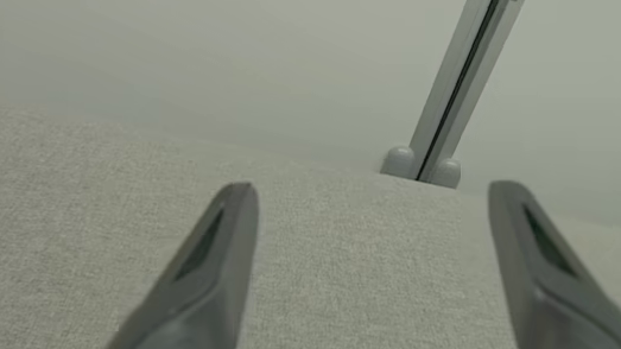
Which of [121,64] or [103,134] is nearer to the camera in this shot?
[103,134]

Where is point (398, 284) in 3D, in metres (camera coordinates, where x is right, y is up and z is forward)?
(0.050, -0.062, 0.330)

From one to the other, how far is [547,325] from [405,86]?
0.691 metres

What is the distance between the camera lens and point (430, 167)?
2.687 ft

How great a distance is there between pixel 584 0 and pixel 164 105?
0.540 m

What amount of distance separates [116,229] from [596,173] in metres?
0.718

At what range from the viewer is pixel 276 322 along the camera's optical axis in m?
0.285

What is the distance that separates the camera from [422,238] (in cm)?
38.3

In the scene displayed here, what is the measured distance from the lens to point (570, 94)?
29.36 inches

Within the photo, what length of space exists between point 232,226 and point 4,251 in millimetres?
234

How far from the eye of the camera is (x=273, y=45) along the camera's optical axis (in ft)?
2.352

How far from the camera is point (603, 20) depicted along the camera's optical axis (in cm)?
69.0

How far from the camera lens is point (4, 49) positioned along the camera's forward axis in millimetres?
719

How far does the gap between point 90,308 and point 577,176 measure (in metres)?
0.734

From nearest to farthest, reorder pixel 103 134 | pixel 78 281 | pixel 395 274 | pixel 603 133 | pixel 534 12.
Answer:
pixel 78 281 < pixel 395 274 < pixel 103 134 < pixel 534 12 < pixel 603 133

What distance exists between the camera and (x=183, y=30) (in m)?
0.706

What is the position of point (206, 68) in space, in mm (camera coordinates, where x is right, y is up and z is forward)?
(-125, 131, 733)

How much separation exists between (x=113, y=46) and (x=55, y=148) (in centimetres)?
37.1

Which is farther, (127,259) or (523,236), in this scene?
(127,259)

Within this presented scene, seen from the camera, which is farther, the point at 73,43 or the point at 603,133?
the point at 603,133

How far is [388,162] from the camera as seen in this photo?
80.1cm

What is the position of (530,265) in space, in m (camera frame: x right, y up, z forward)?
(0.032, -0.013, 0.081)

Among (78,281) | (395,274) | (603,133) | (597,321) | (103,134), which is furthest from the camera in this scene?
(603,133)
